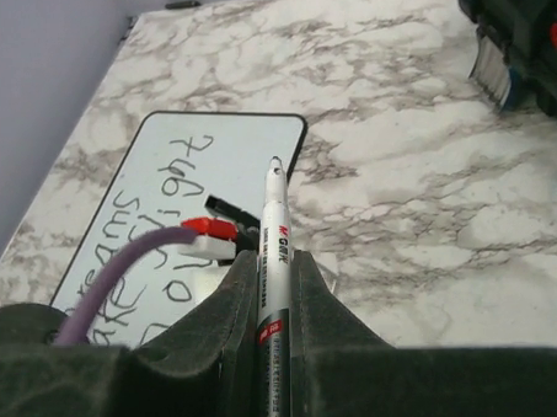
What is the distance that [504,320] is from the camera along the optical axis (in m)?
0.438

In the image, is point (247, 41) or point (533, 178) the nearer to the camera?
point (533, 178)

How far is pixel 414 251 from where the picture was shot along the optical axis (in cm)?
50.3

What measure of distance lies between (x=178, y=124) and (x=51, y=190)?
0.820 feet

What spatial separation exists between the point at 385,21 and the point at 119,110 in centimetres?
46.4

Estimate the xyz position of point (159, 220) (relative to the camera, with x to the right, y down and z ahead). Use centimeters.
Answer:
(-16.3, 1.7, 67.2)

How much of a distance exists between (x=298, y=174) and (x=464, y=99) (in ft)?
0.725

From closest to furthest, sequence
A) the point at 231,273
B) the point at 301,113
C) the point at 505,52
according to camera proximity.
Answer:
the point at 231,273, the point at 505,52, the point at 301,113

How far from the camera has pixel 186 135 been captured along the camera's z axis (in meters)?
0.733

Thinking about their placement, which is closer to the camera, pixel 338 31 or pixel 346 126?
pixel 346 126

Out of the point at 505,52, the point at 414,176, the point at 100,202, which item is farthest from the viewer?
the point at 100,202

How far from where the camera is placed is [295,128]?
649 millimetres

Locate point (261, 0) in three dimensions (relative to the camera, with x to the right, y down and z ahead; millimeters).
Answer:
(-29, -357, 821)

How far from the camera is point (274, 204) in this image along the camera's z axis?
0.162 metres

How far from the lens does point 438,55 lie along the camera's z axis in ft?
2.000

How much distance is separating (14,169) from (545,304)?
0.822 meters

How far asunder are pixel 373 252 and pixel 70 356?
0.501 metres

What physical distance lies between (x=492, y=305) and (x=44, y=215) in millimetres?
672

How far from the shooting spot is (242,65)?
2.489 ft

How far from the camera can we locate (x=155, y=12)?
94.3cm

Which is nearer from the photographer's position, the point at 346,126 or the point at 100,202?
the point at 346,126

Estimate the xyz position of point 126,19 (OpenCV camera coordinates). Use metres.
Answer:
(-0.317, -0.395, 1.008)

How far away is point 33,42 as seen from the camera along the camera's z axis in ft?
2.771
